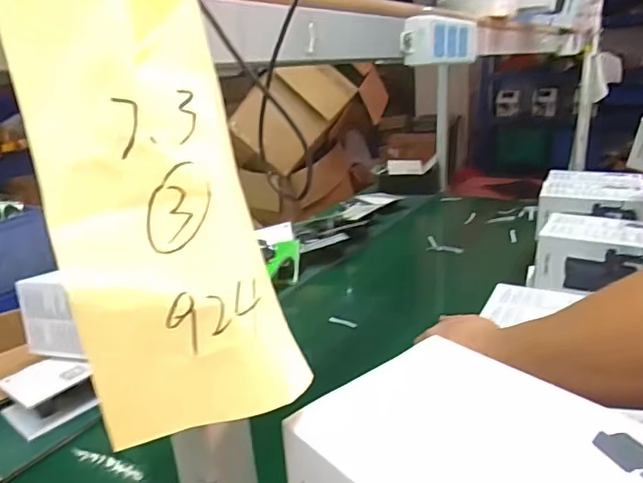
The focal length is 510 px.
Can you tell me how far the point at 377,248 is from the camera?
169.4cm

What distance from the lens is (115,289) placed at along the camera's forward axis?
0.801 feet

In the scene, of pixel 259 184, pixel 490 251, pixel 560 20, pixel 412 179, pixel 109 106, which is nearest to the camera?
pixel 109 106

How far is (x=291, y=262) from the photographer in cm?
143.9

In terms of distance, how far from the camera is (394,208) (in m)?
2.09

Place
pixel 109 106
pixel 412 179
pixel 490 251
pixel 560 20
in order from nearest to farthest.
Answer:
pixel 109 106, pixel 560 20, pixel 490 251, pixel 412 179

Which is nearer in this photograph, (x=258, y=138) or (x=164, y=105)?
(x=164, y=105)

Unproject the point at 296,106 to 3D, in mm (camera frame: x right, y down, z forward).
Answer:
(-118, -632, 2420)

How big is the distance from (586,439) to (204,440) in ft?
0.75

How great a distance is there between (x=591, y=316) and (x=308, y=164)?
2265mm

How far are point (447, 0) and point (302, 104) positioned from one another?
5.415 feet

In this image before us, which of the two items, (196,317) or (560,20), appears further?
(560,20)

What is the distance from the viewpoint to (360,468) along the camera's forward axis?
27.1 cm

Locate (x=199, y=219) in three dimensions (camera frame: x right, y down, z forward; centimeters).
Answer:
(-6.1, -1.1, 25.9)

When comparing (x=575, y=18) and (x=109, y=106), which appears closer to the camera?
(x=109, y=106)

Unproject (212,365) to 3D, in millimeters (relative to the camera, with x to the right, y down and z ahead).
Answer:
(-57, 65, 269)

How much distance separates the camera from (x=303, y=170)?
8.458 feet

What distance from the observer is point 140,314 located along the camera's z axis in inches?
9.83

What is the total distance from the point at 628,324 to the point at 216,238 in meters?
0.31

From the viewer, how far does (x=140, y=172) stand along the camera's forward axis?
245mm

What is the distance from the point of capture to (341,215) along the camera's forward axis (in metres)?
1.88

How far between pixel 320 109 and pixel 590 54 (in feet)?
3.82

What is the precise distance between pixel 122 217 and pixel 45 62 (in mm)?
74
